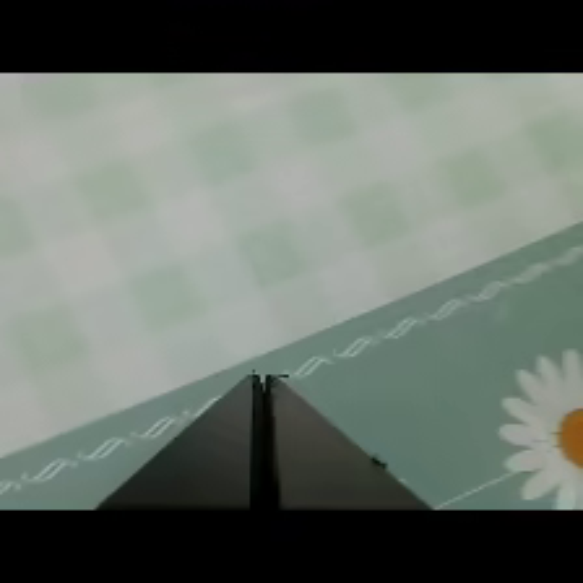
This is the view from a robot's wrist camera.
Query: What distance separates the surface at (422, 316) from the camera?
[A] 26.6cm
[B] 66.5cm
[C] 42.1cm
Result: C
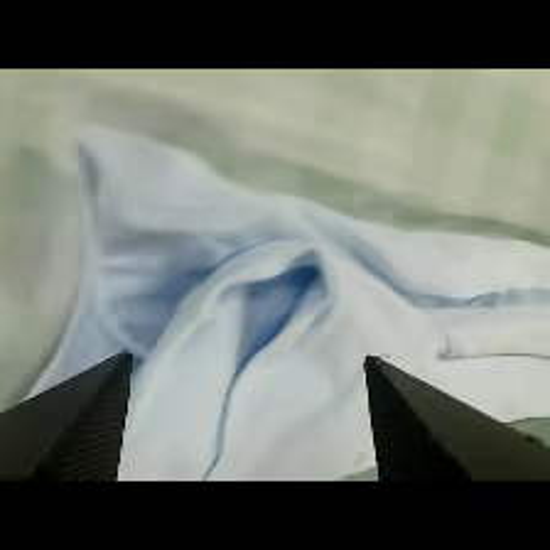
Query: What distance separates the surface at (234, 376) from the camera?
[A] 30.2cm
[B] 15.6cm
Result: A
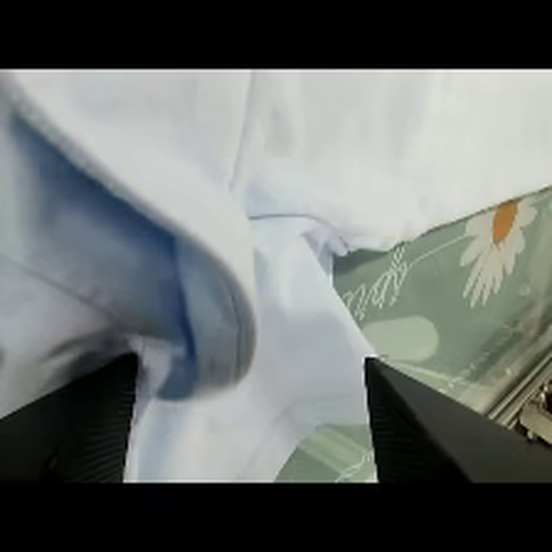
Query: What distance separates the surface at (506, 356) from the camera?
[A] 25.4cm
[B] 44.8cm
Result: B
